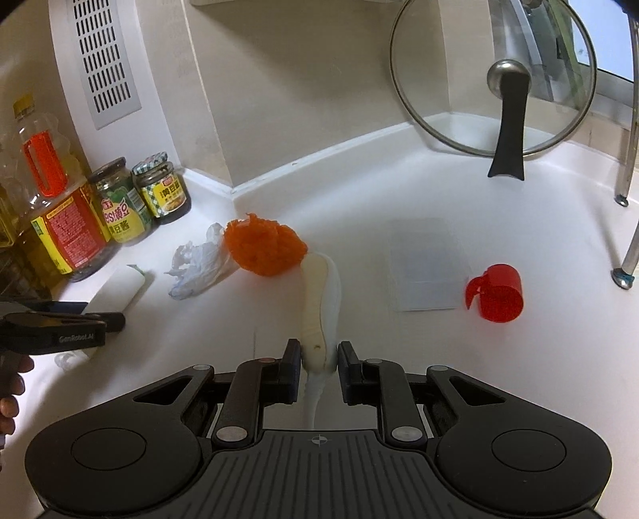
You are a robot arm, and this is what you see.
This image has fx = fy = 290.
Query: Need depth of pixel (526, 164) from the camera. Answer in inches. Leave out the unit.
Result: 15.1
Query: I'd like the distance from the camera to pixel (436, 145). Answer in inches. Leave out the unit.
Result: 17.7
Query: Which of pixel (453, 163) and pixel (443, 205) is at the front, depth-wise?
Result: pixel (443, 205)
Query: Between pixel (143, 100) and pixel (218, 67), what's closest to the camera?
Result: pixel (218, 67)
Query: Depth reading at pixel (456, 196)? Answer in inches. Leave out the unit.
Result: 12.9
